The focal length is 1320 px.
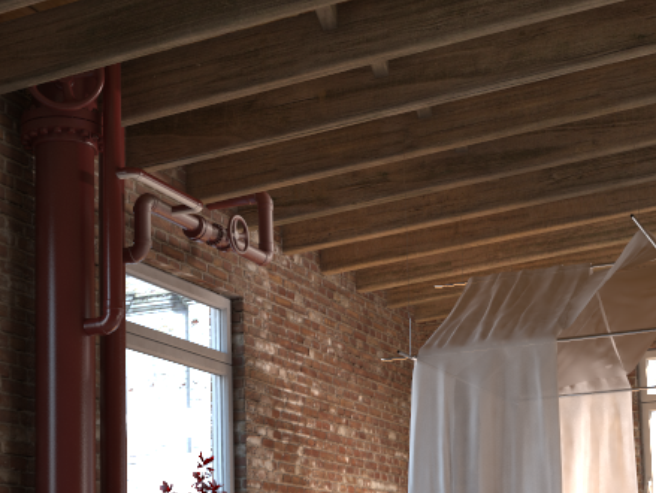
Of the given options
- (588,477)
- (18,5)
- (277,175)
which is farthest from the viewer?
(588,477)

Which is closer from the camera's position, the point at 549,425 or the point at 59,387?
the point at 59,387

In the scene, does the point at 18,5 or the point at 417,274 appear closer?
the point at 18,5

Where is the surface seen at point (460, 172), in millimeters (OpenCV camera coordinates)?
(745, -412, 7514)

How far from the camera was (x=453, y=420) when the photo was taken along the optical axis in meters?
6.55

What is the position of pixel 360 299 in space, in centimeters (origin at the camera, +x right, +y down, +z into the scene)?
(24, 39, 965)

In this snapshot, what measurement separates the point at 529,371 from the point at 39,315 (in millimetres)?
2348

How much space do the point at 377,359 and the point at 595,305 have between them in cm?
256

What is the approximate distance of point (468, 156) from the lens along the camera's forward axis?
7.52 m

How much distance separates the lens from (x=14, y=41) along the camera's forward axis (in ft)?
19.6

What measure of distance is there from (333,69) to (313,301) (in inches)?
123

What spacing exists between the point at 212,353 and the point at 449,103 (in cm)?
200

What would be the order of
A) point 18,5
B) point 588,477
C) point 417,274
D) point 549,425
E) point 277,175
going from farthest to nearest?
point 417,274 → point 588,477 → point 277,175 → point 549,425 → point 18,5

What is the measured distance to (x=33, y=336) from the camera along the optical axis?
6082 mm

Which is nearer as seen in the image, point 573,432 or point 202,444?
point 202,444

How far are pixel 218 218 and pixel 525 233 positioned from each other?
6.63 feet

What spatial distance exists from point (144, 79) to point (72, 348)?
4.38 ft

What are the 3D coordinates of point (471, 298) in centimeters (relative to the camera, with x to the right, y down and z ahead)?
(81, 29, 744)

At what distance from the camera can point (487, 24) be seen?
18.6ft

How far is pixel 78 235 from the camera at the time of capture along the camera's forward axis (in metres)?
6.01

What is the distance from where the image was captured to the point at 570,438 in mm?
8186

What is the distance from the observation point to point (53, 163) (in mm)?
6069

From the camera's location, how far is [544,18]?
18.5ft
